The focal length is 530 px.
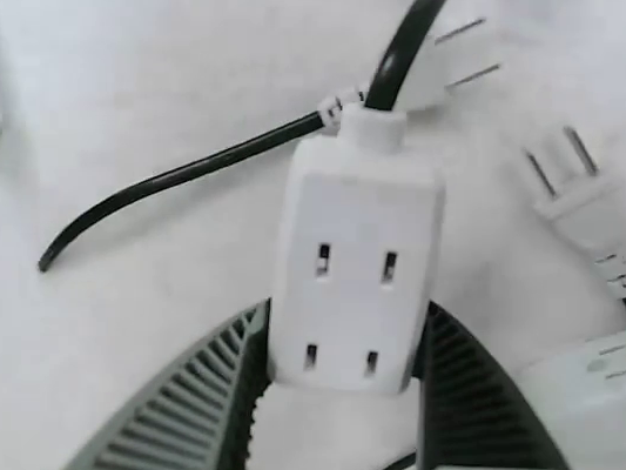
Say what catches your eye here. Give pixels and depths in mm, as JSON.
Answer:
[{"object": "white outlet block", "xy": [351, 260], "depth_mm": 104}]

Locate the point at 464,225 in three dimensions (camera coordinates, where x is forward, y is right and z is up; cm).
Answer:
(15.6, 4.4, 0.3)

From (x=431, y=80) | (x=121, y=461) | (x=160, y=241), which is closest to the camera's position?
(x=121, y=461)

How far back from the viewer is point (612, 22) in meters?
0.132

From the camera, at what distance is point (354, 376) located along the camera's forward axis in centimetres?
11.2

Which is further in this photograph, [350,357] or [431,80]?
[431,80]

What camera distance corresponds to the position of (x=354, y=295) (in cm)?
10.6

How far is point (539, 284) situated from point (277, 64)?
0.099 m

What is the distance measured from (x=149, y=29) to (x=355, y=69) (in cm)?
5.9

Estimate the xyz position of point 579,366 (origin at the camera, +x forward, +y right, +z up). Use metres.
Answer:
(0.154, 0.075, -0.037)

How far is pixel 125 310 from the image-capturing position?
0.602 ft

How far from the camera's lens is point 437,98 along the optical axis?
145 mm

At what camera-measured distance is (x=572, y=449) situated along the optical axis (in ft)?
0.489

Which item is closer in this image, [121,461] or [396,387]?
[121,461]

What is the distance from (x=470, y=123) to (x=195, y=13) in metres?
0.081

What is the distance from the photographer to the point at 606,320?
0.160 metres

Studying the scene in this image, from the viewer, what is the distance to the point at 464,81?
0.466 feet

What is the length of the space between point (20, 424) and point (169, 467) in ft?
0.531
